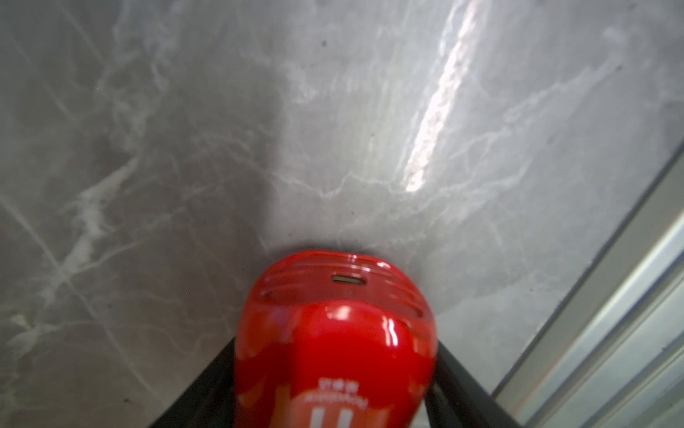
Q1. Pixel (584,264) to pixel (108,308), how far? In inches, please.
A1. Just about 6.6 in.

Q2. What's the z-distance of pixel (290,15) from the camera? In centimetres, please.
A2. Its depth is about 5.3 cm.

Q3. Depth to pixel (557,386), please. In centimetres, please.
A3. 10.8 cm or so.

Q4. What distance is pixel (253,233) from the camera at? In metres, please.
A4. That's 0.075 m.

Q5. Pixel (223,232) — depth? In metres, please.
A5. Its depth is about 0.074 m.

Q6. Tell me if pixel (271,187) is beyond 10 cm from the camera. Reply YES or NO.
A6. NO

